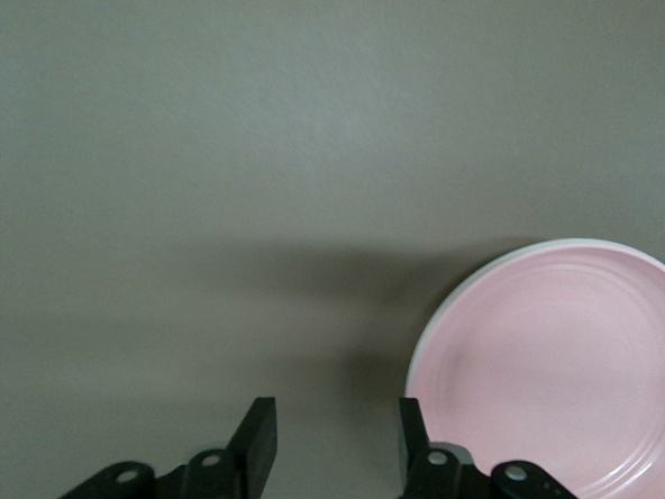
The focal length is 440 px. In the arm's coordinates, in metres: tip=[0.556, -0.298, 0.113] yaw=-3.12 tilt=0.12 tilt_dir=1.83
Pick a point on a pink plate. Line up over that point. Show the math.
Pink plate: pixel (570, 361)
Going straight down, the gripper lands at: (341, 319)
Error right in the image ≈ 0.145 m
Error up in the image ≈ -0.030 m
Image right, in the arm's axes = (cos(yaw), sin(yaw)) = (cos(-3.12), sin(-3.12)) = (-1.000, -0.022)
Image up, in the arm's axes = (-sin(yaw), cos(yaw)) = (0.022, -1.000)
Move = error right × image right + error up × image up = 0.145 × (-1.000, -0.022) + (-0.030) × (0.022, -1.000) = (-0.146, 0.027) m
Target = tip + move = (0.556, -0.298) + (-0.146, 0.027) = (0.410, -0.271) m
Length of the move = √((-0.146)² + 0.027²) = 0.148 m
Lined up before moving (within 0.02 m)? 0.148 ≥ 0.02, so no
